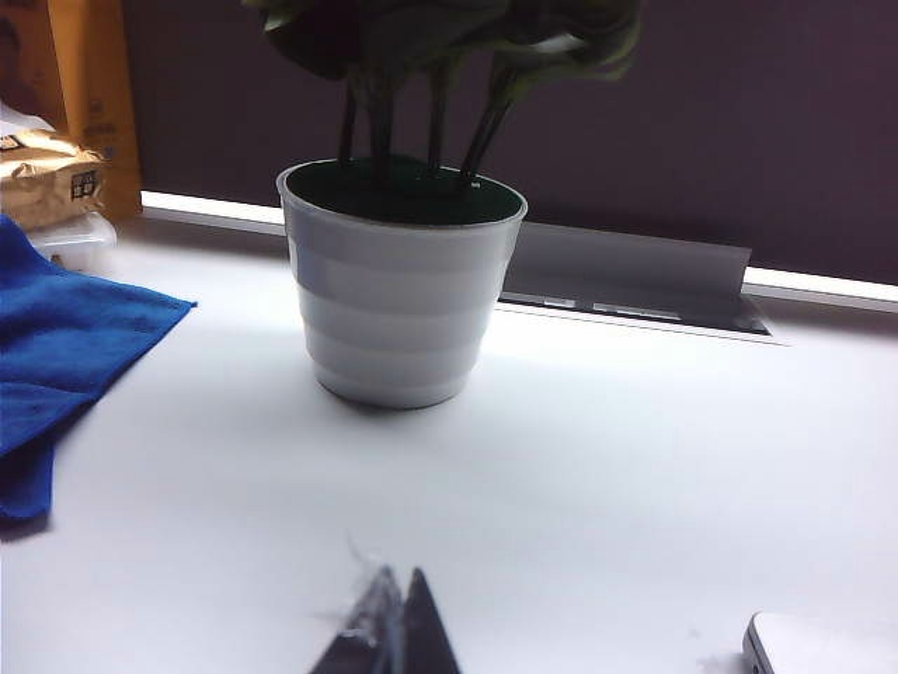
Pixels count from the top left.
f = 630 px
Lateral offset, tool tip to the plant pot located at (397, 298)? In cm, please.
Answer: Left 3cm
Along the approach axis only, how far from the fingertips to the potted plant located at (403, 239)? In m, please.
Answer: 0.26m
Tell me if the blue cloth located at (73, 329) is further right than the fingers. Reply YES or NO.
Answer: NO
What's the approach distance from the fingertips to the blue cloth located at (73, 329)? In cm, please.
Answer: 33cm
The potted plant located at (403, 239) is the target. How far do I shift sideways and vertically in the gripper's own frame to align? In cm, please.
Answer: Left 2cm; down 4cm
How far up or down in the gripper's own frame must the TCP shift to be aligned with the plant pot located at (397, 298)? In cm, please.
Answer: Down 8cm
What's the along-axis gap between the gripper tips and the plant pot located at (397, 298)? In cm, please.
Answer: 27cm
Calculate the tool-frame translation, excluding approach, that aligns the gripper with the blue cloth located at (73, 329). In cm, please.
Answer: Left 27cm; down 13cm
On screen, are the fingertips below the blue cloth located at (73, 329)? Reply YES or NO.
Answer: YES
